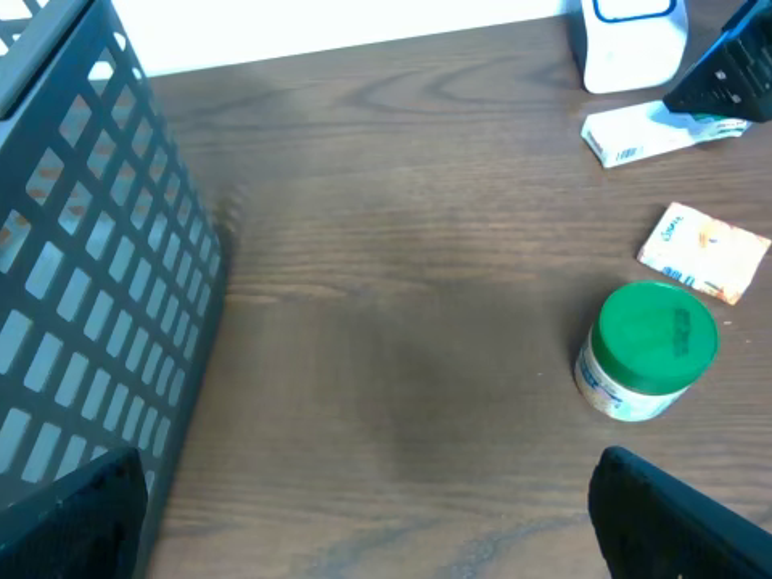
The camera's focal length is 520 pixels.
Input: How far do I shift left or right to line up with the green-lidded jar?
Output: 16.2 cm to the right
Input: In gripper-forward terms, how far away is the green-lidded jar from the tips?
Output: 18.0 cm
